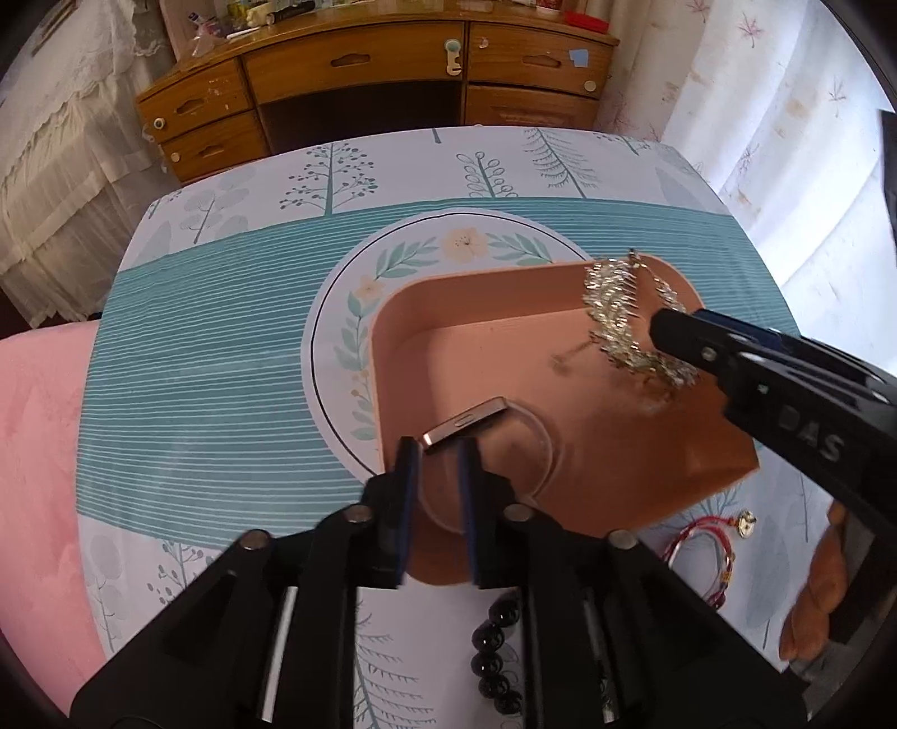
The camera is 17.3 centimeters above the table.
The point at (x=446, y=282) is 4.2 centimeters above the table.
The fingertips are 4.0 centimeters off the table.
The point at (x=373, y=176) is 0.0 centimeters above the table.
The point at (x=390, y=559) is 9.3 centimeters above the table.
